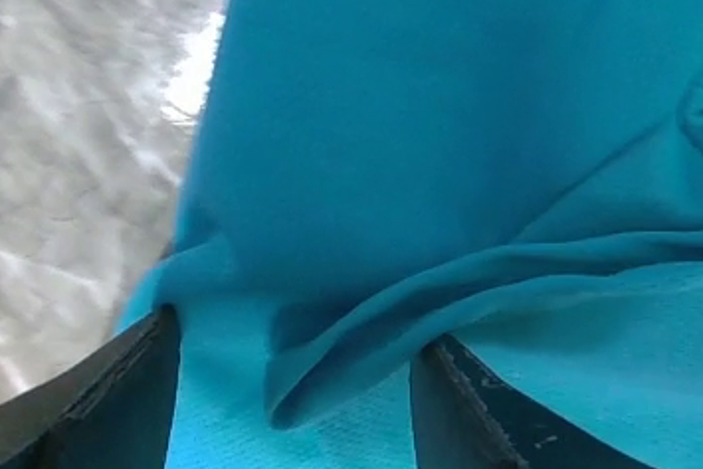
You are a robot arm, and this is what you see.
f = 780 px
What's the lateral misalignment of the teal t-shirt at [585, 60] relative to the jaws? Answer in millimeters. Right: 48 millimeters.
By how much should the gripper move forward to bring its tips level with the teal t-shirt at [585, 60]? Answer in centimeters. 2.2 centimeters.
